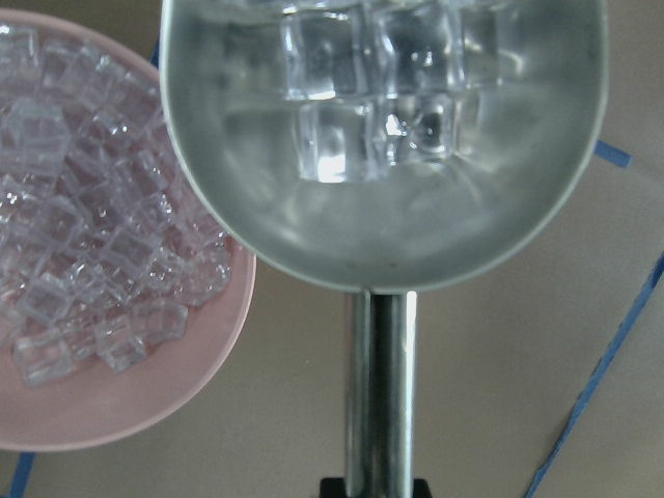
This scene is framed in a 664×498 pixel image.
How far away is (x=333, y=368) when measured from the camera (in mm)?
358

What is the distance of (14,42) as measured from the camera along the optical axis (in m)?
0.198

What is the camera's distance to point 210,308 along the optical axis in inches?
10.48

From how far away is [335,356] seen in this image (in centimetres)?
35.6

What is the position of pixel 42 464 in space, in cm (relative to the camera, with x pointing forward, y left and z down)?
(34.3, 20.9, 15.6)

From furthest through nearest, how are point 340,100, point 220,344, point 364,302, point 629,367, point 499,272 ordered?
point 629,367 → point 499,272 → point 220,344 → point 340,100 → point 364,302

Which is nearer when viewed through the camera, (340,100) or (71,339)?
(340,100)

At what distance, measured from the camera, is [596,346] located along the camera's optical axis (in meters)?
0.388

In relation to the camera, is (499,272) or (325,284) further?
(499,272)

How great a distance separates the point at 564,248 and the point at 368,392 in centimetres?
30.1

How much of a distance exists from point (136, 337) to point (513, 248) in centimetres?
23.5

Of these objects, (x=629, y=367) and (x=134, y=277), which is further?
(x=629, y=367)

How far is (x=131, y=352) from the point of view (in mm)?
280

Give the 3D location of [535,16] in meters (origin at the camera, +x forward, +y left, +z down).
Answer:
(0.122, -0.052, -0.059)

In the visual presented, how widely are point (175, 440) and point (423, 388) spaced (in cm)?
19.1

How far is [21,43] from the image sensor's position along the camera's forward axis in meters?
0.198

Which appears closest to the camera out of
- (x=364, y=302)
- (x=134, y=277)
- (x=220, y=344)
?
(x=364, y=302)

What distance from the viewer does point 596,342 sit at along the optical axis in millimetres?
388

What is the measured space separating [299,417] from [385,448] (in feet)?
0.881

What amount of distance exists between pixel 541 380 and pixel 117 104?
36.1 centimetres

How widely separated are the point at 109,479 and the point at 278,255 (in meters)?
0.330

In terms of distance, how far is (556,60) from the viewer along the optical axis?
121mm

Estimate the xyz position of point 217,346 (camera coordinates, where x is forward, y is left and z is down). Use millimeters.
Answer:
(242, 59, 50)
